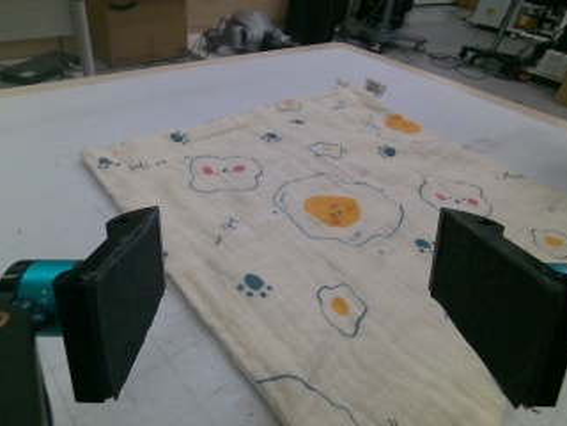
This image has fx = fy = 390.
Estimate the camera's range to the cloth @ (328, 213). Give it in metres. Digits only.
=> 0.259
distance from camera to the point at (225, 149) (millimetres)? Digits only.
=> 308
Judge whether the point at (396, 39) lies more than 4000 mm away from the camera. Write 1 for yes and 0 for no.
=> 0
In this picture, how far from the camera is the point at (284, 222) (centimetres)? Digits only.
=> 24.4
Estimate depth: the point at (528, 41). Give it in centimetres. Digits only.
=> 386.6
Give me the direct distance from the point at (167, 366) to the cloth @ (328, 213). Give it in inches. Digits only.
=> 5.6
